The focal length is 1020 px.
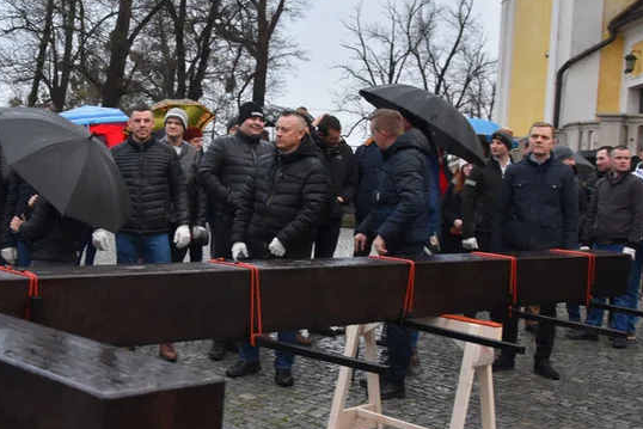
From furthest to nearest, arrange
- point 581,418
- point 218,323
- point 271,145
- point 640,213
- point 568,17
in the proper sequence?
1. point 568,17
2. point 640,213
3. point 271,145
4. point 581,418
5. point 218,323

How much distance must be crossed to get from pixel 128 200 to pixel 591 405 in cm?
347

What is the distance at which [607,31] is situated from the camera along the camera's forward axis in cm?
2590

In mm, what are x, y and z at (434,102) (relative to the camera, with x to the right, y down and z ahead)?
(751, -757, 7045)

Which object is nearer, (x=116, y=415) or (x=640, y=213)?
(x=116, y=415)

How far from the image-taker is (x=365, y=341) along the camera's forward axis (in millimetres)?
5988

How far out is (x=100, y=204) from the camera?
583cm

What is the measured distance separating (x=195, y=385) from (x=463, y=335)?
3.11 meters

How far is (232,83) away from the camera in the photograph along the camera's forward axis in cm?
3132

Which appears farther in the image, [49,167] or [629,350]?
[629,350]

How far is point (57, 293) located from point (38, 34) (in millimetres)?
21869

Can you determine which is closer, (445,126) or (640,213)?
(445,126)

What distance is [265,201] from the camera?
289 inches

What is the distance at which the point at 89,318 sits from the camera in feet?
11.1

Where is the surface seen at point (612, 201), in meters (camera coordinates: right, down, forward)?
(2.68, -0.12, 9.86)

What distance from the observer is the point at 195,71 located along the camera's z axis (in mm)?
28786

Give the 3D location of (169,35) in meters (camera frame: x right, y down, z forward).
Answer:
(-4.29, -5.04, 28.44)

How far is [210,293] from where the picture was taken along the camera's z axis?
147 inches

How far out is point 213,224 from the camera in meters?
8.70

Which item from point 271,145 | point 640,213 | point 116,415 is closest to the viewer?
point 116,415

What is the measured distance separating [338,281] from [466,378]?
1.05m

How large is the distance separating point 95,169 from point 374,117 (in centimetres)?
230

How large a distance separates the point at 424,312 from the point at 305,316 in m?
0.83
